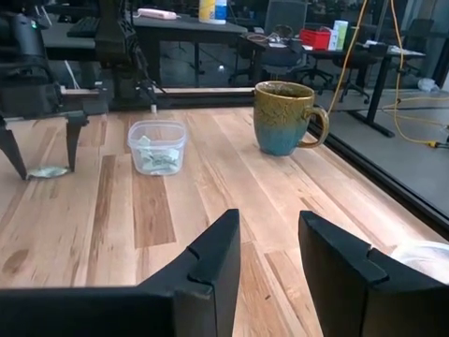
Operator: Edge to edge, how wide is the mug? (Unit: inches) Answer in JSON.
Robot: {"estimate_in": 4.8}
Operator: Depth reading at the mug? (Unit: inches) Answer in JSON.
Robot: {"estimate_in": 18.7}
